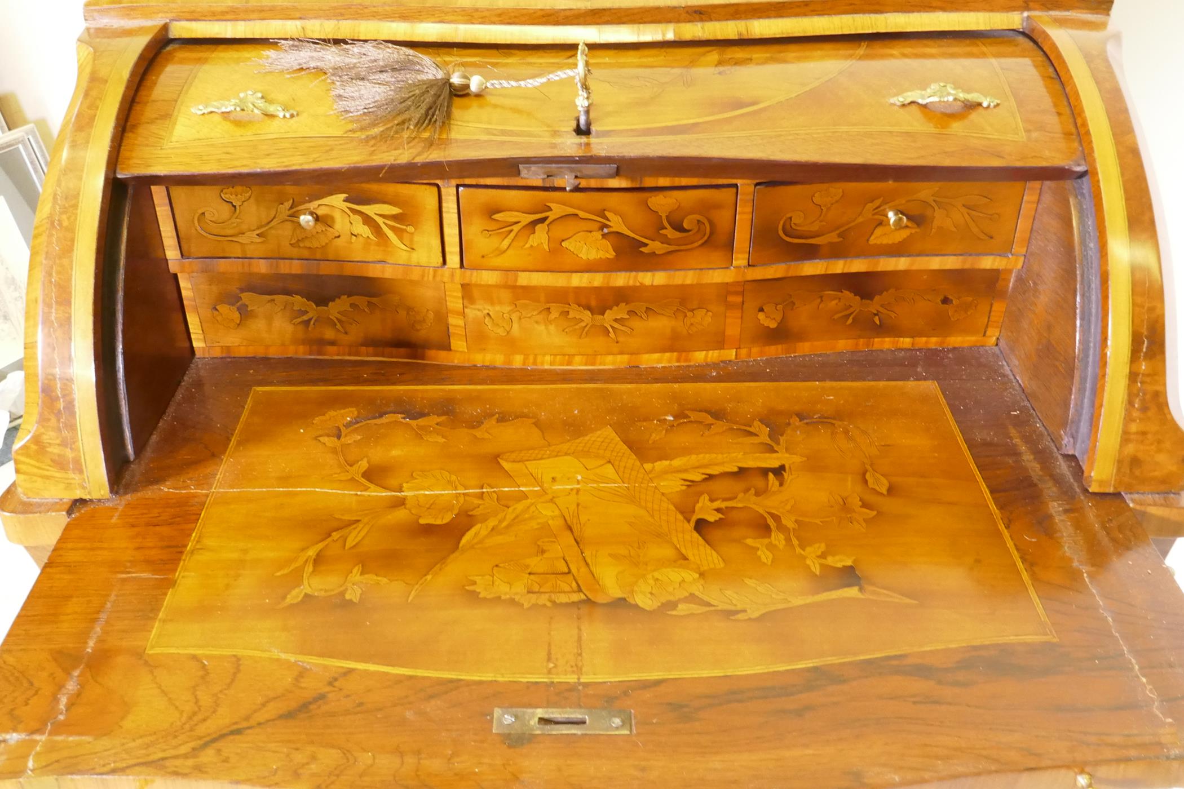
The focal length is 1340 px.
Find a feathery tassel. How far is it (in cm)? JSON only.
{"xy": [403, 84], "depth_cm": 94.8}
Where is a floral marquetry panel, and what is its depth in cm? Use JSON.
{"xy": [596, 531], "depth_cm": 93.0}
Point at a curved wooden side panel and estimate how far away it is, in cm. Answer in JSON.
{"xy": [74, 277], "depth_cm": 91.4}
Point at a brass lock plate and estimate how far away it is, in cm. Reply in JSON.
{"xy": [561, 721], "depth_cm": 82.2}
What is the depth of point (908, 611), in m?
0.878
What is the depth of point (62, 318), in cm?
91.3
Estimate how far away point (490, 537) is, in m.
0.927
